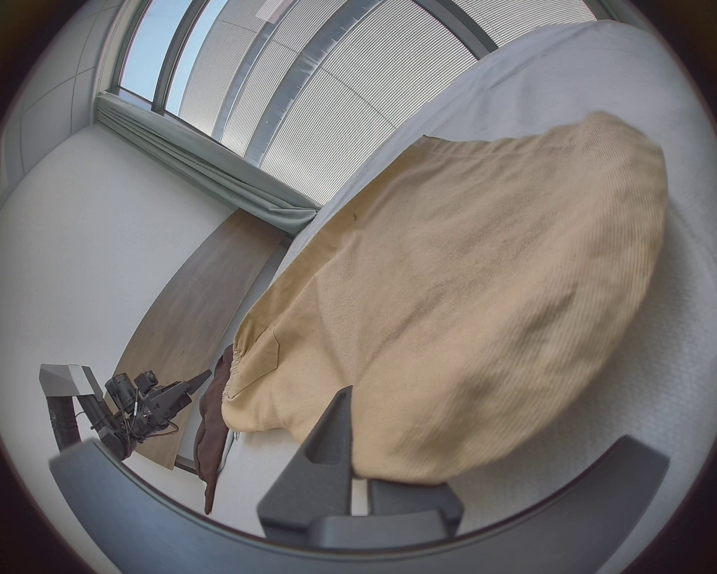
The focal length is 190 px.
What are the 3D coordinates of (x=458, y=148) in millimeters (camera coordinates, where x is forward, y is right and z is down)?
(134, 87, -120)

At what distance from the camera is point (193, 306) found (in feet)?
2.535

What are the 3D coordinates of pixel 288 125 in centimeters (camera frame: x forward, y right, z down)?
(86.6, -39.5, -92.0)

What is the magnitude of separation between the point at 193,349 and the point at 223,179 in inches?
38.96

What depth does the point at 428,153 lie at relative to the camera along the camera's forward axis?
161 millimetres

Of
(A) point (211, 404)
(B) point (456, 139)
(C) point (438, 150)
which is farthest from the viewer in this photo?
(A) point (211, 404)

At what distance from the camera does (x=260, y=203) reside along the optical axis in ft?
3.544

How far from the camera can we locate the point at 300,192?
113.2 centimetres

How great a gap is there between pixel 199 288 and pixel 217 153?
31.96 inches

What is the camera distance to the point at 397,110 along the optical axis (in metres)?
0.774

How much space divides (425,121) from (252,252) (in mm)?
1131

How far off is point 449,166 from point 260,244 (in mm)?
1269

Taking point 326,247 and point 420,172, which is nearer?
point 420,172

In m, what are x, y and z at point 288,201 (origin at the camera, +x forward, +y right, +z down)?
(1.132, -0.444, -0.546)

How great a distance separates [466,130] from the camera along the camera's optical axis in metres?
0.177

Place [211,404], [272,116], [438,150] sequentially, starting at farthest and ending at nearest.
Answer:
[272,116] → [211,404] → [438,150]

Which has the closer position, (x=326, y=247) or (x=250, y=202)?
(x=326, y=247)

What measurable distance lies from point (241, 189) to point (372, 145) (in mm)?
827

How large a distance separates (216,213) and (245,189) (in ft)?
0.926

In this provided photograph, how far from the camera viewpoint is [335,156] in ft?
3.250

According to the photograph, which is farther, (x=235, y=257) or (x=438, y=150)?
(x=235, y=257)

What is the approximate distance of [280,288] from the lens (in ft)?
0.959

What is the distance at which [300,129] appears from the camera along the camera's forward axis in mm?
882
